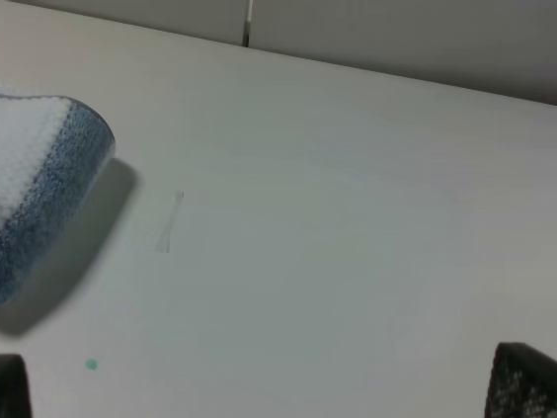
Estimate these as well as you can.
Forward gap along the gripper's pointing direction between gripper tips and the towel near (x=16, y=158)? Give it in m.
0.316 m
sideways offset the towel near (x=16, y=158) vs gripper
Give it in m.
left by 0.160 m
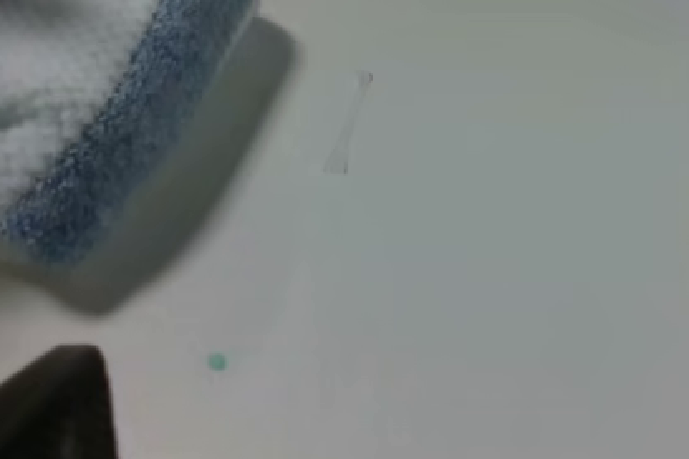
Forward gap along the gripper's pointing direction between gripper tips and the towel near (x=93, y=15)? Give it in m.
0.314 m
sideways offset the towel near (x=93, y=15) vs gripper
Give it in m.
left by 0.158 m
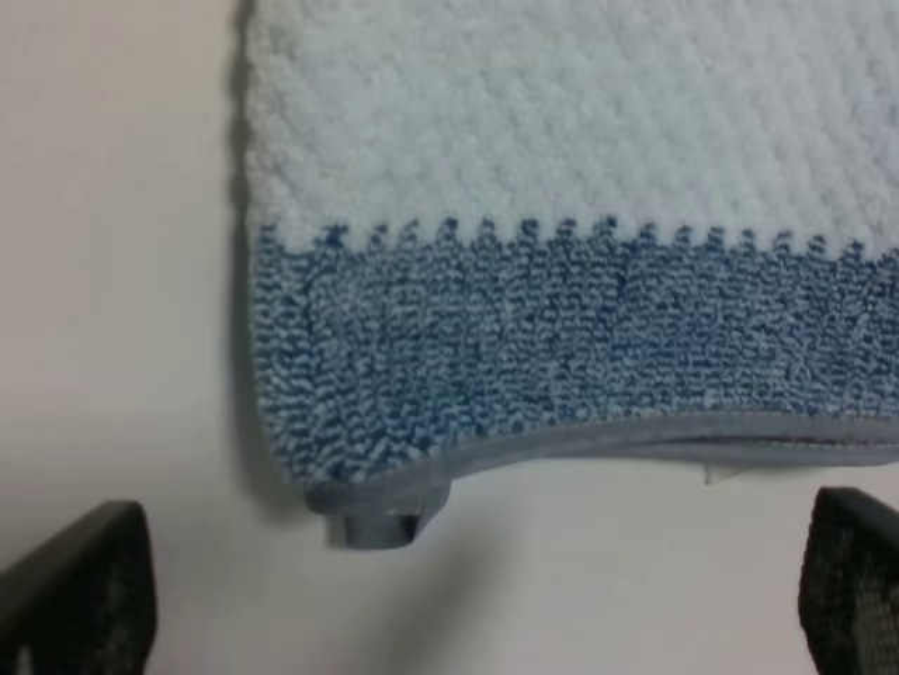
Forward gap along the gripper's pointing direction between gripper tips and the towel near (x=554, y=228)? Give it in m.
0.060 m
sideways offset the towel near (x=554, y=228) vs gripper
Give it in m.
right by 0.017 m
